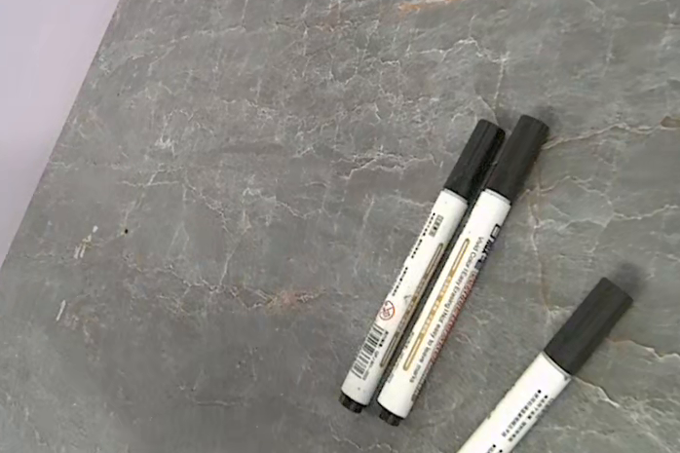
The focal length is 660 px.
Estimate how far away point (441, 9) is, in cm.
35.1
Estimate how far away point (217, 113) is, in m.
0.472
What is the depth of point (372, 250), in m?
0.333
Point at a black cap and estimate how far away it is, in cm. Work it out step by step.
Location: (583, 333)
Edge pixels: (555, 363), (621, 287)
Size in the image = √((621 − 555)² + (363 − 287)²) = 101 px
Actual size ≈ 3.4 cm
Depth = focal length × actual size ÷ size in the image = 660 × 3.4 ÷ 101 = 22.2 cm
